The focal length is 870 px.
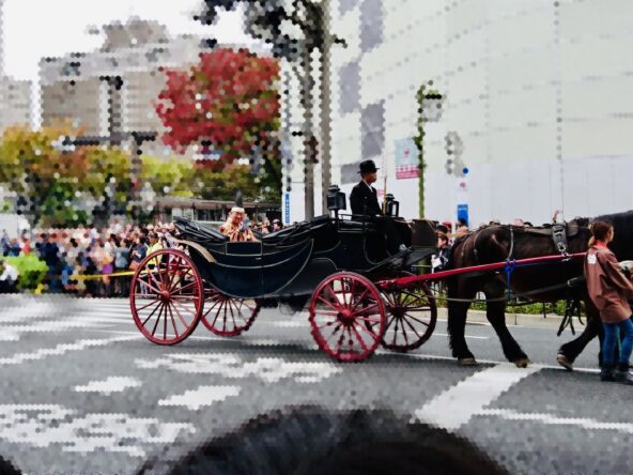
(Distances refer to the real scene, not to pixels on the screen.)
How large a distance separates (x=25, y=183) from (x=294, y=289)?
163 ft

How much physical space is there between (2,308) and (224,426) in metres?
17.5

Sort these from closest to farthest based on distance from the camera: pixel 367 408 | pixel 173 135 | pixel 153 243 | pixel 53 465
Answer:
pixel 367 408 < pixel 53 465 < pixel 153 243 < pixel 173 135

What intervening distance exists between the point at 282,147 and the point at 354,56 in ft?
14.7

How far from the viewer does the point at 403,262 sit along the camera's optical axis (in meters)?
10.4

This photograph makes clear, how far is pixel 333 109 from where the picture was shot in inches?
1419

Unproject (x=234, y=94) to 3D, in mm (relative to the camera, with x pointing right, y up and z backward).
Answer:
(-3161, 5514, -33634)

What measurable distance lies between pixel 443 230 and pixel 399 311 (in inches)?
211

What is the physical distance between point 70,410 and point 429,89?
21695 millimetres

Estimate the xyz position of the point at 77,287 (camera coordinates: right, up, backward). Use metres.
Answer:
(-6.24, -1.30, -22.43)

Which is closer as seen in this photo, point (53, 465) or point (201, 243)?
point (53, 465)

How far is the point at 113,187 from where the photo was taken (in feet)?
203

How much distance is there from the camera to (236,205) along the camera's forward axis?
13366 millimetres

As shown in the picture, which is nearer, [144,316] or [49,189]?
[144,316]

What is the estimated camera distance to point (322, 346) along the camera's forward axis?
391 inches

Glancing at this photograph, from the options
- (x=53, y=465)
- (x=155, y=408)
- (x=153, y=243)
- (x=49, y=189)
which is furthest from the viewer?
(x=49, y=189)

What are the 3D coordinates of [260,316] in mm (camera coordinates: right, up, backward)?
(-1081, -1509, -16766)

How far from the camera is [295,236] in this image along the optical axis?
35.2 ft

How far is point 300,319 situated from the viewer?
15.6m

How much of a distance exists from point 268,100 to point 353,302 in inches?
1022

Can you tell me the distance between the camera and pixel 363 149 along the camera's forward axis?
33.2 metres

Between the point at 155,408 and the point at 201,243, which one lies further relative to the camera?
the point at 201,243

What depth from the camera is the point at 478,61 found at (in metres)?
25.6
